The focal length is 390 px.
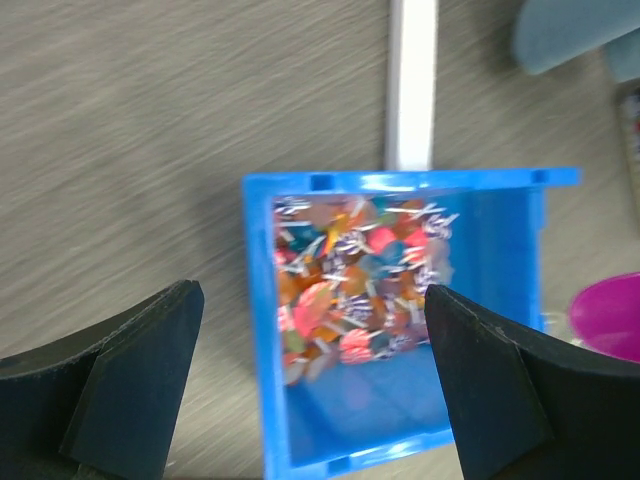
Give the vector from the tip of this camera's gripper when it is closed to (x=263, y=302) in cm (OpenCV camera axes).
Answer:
(-2.3, 1.0, 3.1)

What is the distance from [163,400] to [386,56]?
0.297m

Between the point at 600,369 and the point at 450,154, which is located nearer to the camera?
the point at 600,369

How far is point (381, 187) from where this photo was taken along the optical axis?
0.651ft

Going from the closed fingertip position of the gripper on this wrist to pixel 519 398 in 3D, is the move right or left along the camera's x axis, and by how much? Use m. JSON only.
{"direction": "right", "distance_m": 0.044}

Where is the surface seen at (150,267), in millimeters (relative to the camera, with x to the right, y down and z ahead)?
(-116, 17, 267)

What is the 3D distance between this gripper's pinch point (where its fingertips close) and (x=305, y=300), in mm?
120

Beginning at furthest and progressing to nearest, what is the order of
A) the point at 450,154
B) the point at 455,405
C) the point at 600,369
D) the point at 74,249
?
1. the point at 450,154
2. the point at 74,249
3. the point at 455,405
4. the point at 600,369

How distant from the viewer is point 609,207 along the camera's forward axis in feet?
1.325

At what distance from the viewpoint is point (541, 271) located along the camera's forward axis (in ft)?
1.242

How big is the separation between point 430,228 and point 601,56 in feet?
0.879

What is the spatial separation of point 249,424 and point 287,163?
19.8cm

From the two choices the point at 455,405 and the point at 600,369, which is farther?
the point at 455,405

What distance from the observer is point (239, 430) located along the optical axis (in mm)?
291

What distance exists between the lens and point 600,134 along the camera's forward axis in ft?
1.294

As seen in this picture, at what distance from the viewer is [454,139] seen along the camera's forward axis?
0.339m

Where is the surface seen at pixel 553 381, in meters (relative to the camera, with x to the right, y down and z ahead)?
(0.041, 0.025, 0.069)

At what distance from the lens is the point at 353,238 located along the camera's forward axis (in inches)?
10.94

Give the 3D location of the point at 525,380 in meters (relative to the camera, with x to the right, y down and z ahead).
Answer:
(0.041, 0.028, 0.078)

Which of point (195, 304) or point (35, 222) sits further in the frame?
point (35, 222)

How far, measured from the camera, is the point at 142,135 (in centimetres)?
26.0

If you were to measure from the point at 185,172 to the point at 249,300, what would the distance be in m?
0.102

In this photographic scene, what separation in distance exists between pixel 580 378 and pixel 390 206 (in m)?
0.237

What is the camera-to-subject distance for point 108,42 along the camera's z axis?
25.1 centimetres

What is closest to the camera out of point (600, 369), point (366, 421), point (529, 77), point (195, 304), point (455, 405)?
point (600, 369)

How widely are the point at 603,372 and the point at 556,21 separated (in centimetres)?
30.6

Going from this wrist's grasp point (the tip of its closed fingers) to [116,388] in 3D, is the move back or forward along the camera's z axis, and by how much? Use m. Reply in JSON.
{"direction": "back", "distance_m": 0.063}
